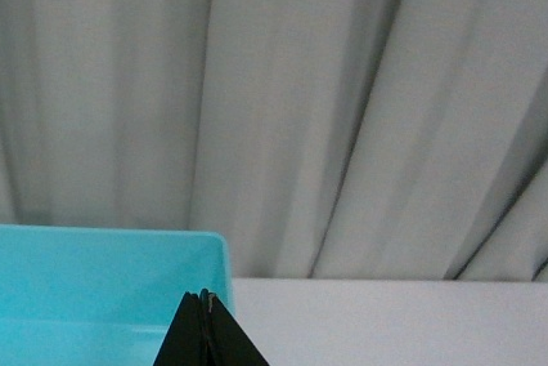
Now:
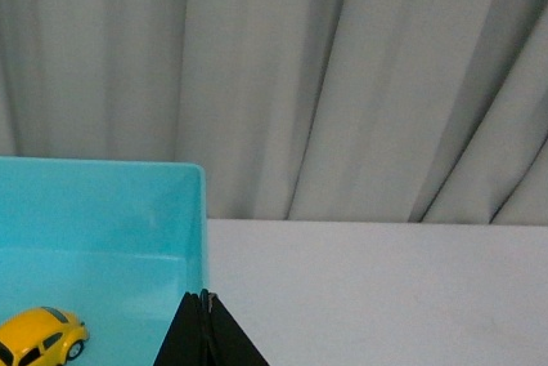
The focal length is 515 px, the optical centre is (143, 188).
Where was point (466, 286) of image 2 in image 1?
[517, 361]
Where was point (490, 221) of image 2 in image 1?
[533, 278]
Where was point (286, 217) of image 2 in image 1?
[311, 274]
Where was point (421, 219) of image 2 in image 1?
[457, 276]
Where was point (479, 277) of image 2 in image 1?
[530, 349]
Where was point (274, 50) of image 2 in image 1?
[304, 104]
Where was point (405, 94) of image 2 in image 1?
[450, 150]
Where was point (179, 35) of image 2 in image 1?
[197, 87]
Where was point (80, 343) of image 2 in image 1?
out of view
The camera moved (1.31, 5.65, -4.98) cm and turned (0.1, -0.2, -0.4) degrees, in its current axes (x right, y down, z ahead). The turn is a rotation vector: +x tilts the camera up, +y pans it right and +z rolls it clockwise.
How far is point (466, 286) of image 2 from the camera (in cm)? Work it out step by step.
Match in image 1: (517, 361)
Lens distortion: small
Without the rotation = (517, 361) rotated by (-0.1, 0.2, 0.4) degrees = (519, 365)
Disparity in y = 365 − 286 = 79 px
Pixels from centre = 365 − 188 = 177 px
Depth = (focal length × move down − pixels from centre × move ahead) / disparity = (515 × 5.65 − 177 × (-4.98)) / 79 = (2909.75 − (-881.46)) / 79 = 3791.21 / 79 = 48.0 cm
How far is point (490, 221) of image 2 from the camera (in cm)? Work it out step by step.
Match in image 1: (533, 278)
Lens distortion: small
Without the rotation = (533, 278) rotated by (-0.1, 0.2, 0.4) degrees = (535, 282)
Disparity in y = 282 − 221 = 61 px
Pixels from centre = 282 − 188 = 94 px
Depth = (focal length × move down − pixels from centre × move ahead) / disparity = (515 × 5.65 − 94 × (-4.98)) / 61 = (2909.75 − (-468.12)) / 61 = 3377.87 / 61 = 55.4 cm
